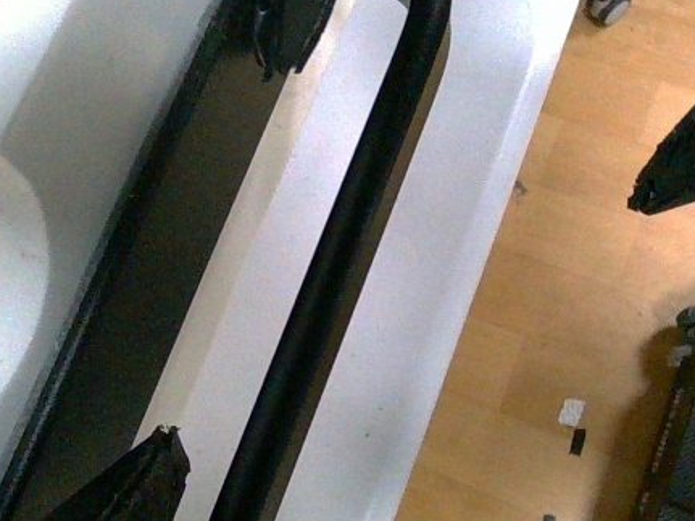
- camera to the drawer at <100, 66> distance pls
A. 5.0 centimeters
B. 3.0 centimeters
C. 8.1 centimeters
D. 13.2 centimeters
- C. 8.1 centimeters
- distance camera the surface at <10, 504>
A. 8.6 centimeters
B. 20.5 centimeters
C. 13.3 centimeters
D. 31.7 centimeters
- A. 8.6 centimeters
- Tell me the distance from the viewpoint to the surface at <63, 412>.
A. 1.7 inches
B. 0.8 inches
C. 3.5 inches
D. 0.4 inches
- C. 3.5 inches
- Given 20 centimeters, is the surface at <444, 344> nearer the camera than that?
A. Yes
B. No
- B. No
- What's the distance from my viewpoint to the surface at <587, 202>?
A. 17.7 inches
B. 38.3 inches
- B. 38.3 inches
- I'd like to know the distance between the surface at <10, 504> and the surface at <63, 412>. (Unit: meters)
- 0.014 meters
